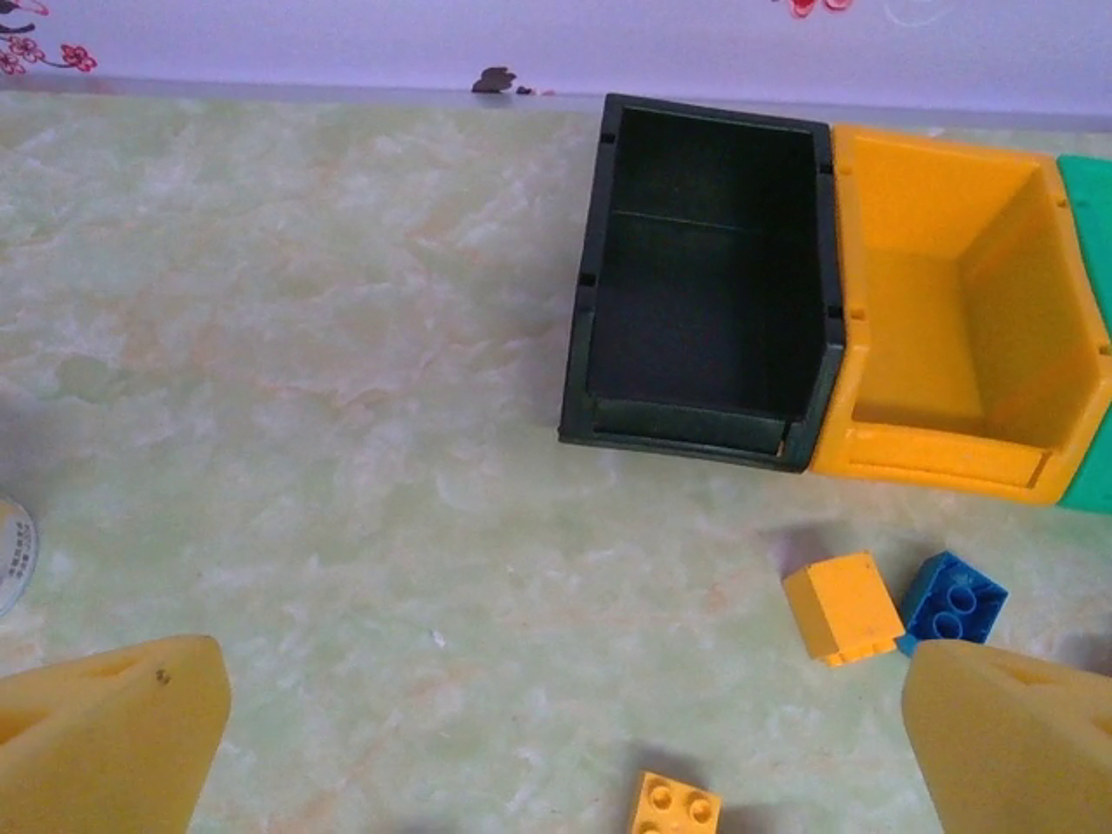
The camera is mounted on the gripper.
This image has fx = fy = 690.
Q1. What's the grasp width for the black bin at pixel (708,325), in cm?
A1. 11.8 centimetres

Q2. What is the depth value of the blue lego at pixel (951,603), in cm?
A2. 30.7 centimetres

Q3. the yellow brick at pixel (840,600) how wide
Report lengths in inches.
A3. 1.6 inches

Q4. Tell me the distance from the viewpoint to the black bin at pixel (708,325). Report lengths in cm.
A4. 38.9 centimetres

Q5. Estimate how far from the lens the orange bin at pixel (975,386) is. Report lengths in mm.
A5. 379 millimetres

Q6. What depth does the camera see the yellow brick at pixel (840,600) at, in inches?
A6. 11.7 inches

